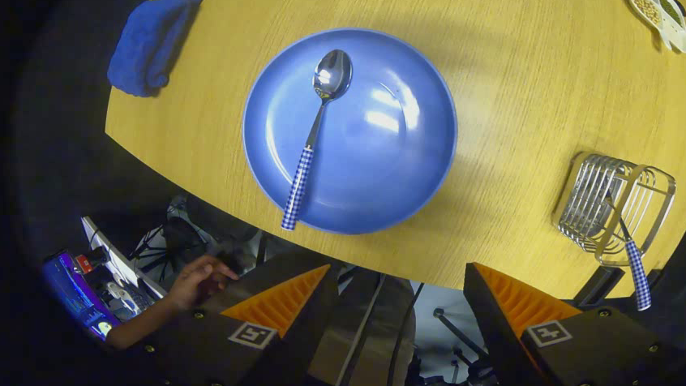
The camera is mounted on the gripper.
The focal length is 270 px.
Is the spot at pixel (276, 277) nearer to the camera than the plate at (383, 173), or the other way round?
plate at (383, 173)

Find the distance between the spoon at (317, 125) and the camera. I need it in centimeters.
23.5

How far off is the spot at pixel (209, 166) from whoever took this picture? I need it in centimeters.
31.6

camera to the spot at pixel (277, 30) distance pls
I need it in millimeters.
238

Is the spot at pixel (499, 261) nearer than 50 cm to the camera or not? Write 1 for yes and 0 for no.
1

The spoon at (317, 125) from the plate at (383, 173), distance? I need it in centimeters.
7.9

